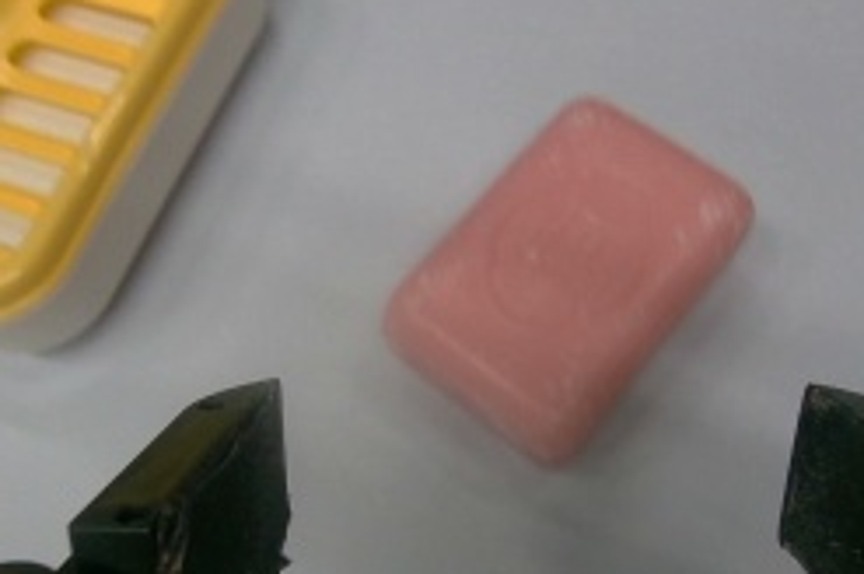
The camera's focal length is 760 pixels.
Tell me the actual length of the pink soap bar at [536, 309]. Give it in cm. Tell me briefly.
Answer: The span of the pink soap bar at [536, 309] along its longest direction is 7.6 cm.
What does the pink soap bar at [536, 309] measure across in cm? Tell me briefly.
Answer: The physical width of the pink soap bar at [536, 309] comes out to 5.1 cm.
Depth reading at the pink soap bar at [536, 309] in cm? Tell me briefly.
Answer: The pink soap bar at [536, 309] has a depth from the camera of 16.3 cm.
